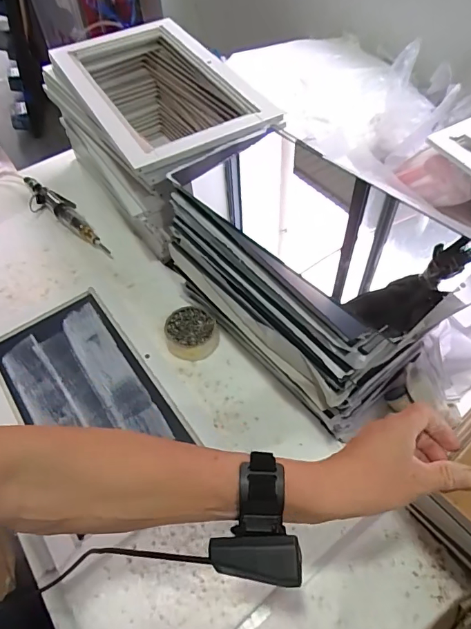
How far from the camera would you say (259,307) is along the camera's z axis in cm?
59.0

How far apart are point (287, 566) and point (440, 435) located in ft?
0.627

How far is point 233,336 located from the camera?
725 millimetres

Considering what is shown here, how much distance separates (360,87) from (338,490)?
3.427ft

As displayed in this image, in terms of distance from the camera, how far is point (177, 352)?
2.290 feet

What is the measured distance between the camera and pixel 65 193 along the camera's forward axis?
39.77 inches

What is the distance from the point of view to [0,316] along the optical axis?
2.637ft

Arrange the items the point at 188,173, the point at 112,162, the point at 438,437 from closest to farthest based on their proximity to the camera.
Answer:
the point at 438,437 < the point at 188,173 < the point at 112,162

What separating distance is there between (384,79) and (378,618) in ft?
3.674

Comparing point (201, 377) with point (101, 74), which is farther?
point (101, 74)

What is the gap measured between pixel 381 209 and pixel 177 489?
4.666 ft

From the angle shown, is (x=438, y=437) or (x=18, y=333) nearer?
(x=438, y=437)

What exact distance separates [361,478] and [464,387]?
40.4 centimetres

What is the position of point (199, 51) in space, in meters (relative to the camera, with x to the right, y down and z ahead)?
(-0.070, -0.517, 0.847)

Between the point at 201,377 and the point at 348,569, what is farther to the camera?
the point at 201,377

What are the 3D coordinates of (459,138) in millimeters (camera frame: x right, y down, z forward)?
(423, -332, 812)

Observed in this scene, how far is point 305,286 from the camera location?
493 millimetres

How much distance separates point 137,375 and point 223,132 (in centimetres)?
41.2

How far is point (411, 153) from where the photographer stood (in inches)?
35.97

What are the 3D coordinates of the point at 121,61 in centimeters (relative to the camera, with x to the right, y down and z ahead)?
(-24.4, -54.1, 92.0)

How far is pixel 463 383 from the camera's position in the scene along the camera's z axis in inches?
26.30

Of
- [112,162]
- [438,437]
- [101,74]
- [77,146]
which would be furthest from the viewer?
[77,146]

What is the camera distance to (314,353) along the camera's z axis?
532 mm
